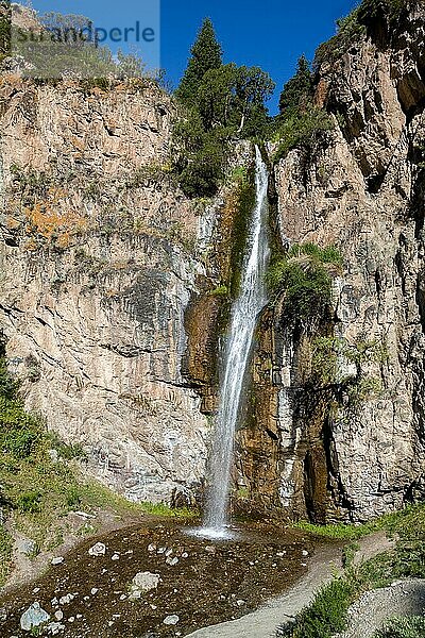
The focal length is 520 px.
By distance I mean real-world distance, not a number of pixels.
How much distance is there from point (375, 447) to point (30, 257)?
13.6 meters

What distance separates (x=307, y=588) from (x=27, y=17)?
3416cm

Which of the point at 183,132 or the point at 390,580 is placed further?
the point at 183,132

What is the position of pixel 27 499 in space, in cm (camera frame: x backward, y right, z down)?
(-1462, -525, 510)

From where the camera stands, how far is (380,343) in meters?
15.2

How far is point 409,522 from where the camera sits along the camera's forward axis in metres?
13.0

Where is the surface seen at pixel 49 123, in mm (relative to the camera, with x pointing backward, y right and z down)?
(-21375, -6749, -8068)

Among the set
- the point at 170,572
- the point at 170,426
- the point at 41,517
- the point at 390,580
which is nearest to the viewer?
the point at 390,580

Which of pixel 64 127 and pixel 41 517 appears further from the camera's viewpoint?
pixel 64 127

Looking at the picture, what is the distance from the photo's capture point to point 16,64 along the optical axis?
71.9 ft

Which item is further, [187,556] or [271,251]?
[271,251]

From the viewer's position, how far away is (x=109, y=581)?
11852 mm

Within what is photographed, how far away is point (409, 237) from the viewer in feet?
49.8

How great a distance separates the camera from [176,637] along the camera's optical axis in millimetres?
9594

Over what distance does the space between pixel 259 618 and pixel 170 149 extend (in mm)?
18449

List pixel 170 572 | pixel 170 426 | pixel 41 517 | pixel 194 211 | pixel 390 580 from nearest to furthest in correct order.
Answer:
pixel 390 580 < pixel 170 572 < pixel 41 517 < pixel 170 426 < pixel 194 211

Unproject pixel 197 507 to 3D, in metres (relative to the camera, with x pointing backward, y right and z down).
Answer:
(-16.14, -0.48, 5.89)

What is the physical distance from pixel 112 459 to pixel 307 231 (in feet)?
35.4

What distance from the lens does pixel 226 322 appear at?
58.2ft

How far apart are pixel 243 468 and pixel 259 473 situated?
0.54 metres

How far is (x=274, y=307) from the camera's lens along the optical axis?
16.6 meters

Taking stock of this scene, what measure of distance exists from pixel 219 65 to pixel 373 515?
86.4ft

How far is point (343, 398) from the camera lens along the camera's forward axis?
14.8 meters
